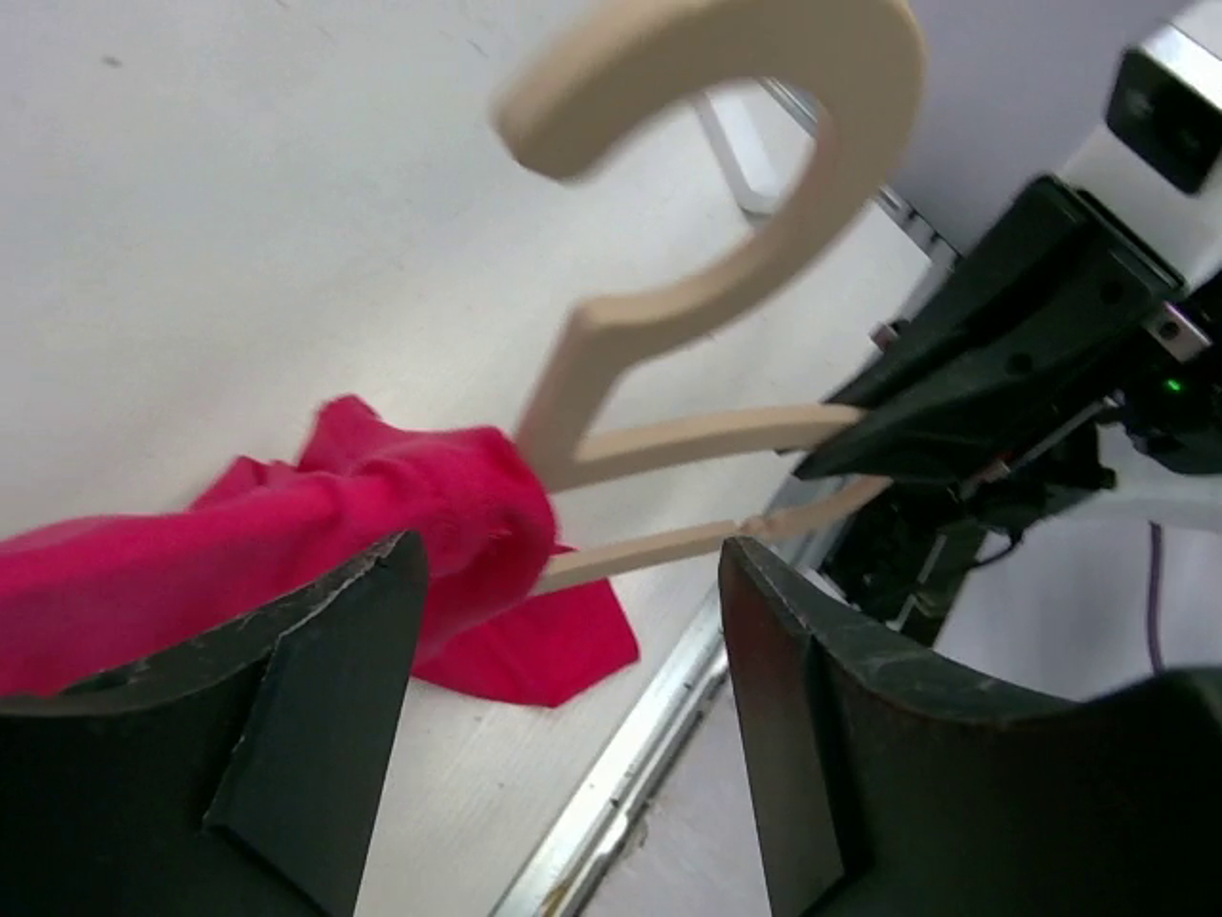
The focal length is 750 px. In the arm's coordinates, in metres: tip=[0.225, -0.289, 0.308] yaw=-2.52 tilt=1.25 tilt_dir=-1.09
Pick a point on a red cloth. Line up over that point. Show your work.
Red cloth: at (346, 495)
Where the gripper would land: (508, 585)
Gap right in the picture ~ -0.042 m
Gap up in the picture ~ 0.014 m
Picture right, in the arm's axes = (cos(yaw), sin(yaw)) = (cos(-2.52), sin(-2.52)) = (-0.813, -0.582)
Picture up, in the arm's axes = (-sin(yaw), cos(yaw)) = (0.582, -0.813)
Move = gap right * picture right + gap up * picture up = -0.042 * (-0.813, -0.582) + 0.014 * (0.582, -0.813) = (0.042, 0.013) m
New position = tip + move = (0.225, -0.289) + (0.042, 0.013) = (0.267, -0.276) m
Distance to move = sqrt(0.042**2 + 0.013**2) = 0.044 m
Lined up to begin with (within 0.02 m)? 0.044 >= 0.02, so no
